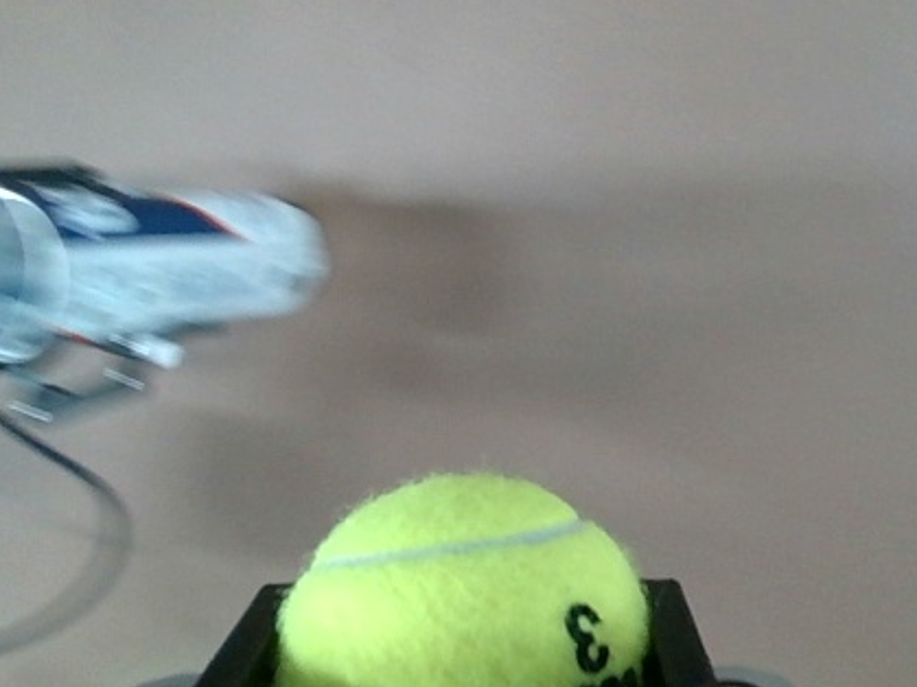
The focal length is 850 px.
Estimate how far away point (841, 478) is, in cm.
42.2
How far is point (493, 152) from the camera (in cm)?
47.2
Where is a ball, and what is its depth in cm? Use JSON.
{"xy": [462, 650], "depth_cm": 10.9}
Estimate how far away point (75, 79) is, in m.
0.602
